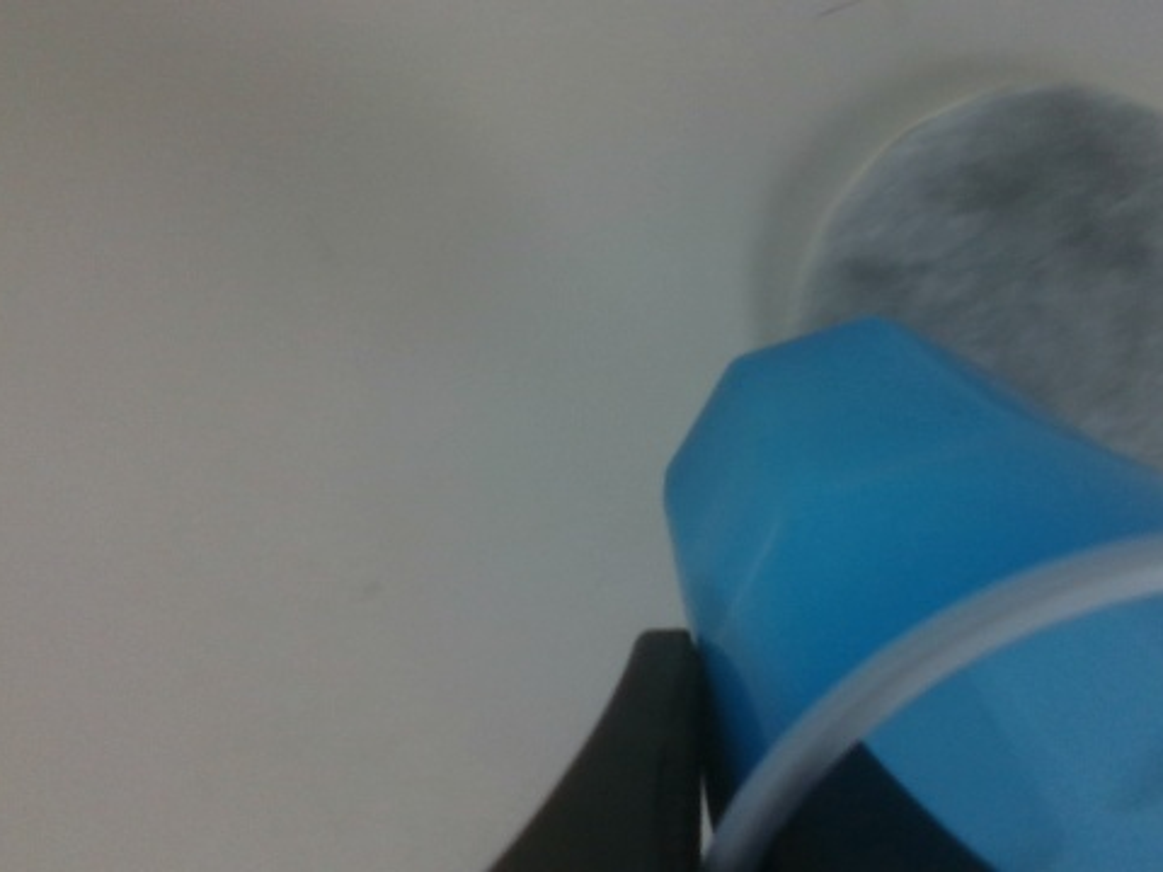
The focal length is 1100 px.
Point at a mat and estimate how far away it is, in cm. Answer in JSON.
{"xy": [1050, 243], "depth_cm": 23.3}
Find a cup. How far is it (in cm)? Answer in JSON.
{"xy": [929, 558], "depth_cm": 17.3}
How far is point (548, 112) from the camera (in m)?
0.213
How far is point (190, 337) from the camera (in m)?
0.213
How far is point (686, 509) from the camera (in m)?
0.213
